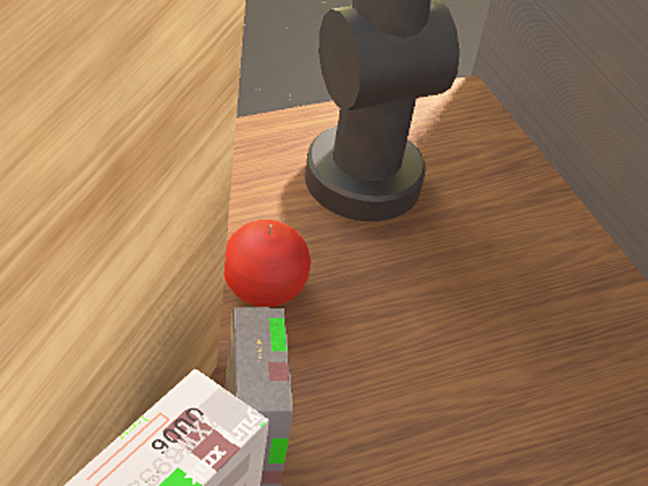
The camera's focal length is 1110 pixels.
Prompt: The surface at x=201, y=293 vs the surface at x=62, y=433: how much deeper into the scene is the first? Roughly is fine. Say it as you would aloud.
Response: Sixteen centimetres.

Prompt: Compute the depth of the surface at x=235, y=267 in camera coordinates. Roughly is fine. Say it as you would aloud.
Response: Ninety-eight centimetres.

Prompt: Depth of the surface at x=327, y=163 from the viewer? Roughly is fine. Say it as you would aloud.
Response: One hundred twelve centimetres.

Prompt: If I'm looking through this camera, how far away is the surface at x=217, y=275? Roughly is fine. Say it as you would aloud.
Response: Eighty-seven centimetres.

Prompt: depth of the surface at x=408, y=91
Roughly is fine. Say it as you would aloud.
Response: One hundred three centimetres.

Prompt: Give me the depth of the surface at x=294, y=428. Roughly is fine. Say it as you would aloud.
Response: Ninety-three centimetres.

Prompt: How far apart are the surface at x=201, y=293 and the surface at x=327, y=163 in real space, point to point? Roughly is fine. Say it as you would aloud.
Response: Thirty-one centimetres.

